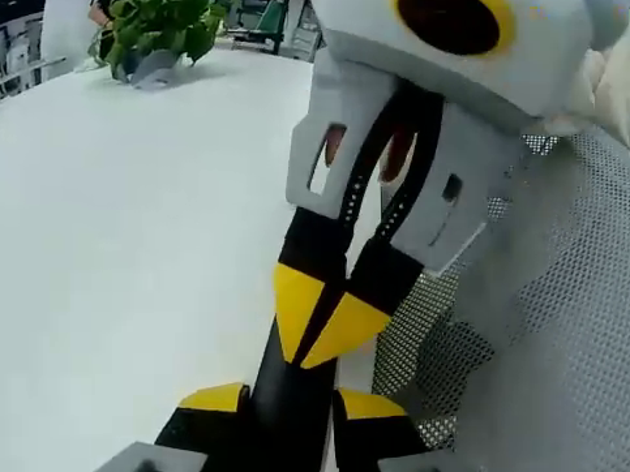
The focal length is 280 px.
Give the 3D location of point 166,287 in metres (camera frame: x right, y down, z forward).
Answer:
(-0.090, 0.031, 0.147)

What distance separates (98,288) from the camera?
129mm

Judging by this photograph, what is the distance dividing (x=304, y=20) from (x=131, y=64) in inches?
224.42

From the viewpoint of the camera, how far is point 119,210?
181mm

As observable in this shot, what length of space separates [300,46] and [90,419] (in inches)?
241.71

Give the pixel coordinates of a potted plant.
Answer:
(162, 26)

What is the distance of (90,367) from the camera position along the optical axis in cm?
9.5

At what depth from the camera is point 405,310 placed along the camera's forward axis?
7.25 inches

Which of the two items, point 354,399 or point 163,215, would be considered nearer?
point 354,399

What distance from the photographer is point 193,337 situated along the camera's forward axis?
5.13 inches

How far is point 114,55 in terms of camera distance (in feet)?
1.322

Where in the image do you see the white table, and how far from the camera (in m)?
(58, 241), 0.139 m

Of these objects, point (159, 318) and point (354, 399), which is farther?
point (159, 318)

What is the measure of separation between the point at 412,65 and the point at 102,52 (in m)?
0.770

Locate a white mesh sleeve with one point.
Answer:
[553, 359]

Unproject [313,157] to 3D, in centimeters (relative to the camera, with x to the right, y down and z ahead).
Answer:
(0.0, -3.0, 10.1)

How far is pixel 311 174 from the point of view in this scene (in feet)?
0.340

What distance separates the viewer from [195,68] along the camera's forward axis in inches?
26.50

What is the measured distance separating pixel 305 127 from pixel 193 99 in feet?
1.427

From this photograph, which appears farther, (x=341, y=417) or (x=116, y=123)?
(x=116, y=123)
